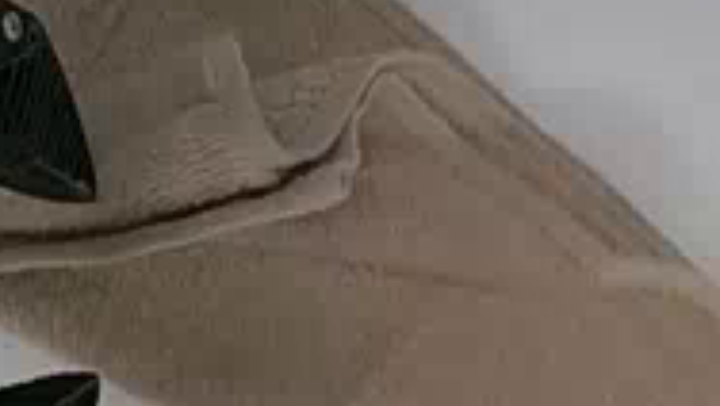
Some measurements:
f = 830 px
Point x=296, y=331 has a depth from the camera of thirty-four centimetres.
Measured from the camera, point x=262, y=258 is thirty-three centimetres away.
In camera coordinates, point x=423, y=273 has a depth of thirty-four centimetres.
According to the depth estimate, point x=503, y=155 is thirty-four centimetres from the camera.
